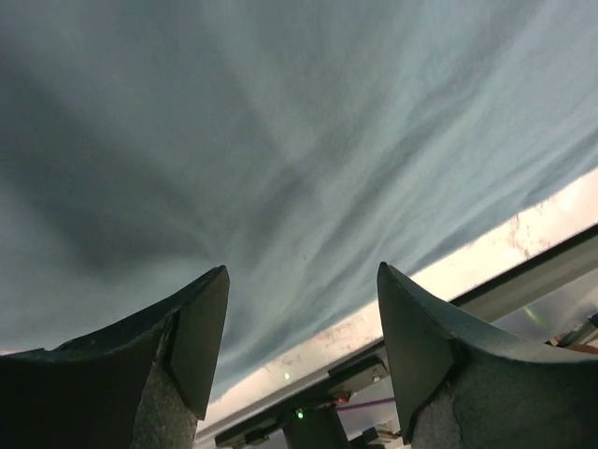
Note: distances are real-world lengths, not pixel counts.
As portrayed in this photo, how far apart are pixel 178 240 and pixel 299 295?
0.10 metres

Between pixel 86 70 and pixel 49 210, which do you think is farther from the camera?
pixel 49 210

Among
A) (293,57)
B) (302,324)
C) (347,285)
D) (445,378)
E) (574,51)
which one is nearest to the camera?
(445,378)

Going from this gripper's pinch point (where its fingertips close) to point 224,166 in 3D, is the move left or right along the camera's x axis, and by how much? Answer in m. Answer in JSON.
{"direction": "left", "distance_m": 0.026}

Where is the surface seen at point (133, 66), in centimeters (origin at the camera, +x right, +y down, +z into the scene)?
(-4.4, -4.1, 9.3)

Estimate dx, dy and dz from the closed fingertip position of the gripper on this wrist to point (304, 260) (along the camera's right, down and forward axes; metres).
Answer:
(0.002, -0.001, 0.044)

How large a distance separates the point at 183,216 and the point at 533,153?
7.25 inches

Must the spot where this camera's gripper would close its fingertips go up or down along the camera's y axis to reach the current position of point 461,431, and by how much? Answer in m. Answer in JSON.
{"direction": "down", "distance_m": 0.021}

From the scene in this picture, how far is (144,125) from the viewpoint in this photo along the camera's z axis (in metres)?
0.11

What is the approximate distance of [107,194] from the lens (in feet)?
0.39

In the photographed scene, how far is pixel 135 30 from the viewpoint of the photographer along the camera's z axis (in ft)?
0.29

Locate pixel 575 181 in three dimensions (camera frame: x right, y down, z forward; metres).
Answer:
(0.185, -0.030, 0.247)

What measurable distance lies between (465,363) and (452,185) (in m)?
0.14

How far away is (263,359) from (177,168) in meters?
0.20

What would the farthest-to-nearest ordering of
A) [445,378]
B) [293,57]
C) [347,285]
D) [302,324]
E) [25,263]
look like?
[302,324]
[347,285]
[25,263]
[293,57]
[445,378]

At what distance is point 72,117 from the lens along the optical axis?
9.7cm

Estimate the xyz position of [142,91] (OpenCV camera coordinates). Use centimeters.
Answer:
(-4.4, -3.7, 9.9)

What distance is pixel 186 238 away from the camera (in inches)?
5.77

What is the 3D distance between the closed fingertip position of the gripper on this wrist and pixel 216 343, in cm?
4.3

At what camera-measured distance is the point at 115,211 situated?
124 millimetres

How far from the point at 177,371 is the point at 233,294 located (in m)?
0.10

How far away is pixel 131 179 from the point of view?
11.7cm

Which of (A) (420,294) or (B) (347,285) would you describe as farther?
(B) (347,285)

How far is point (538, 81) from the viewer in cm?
15.4

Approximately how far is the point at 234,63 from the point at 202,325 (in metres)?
0.08

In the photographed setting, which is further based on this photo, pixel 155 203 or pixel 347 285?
pixel 347 285

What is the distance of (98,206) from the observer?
0.395 ft
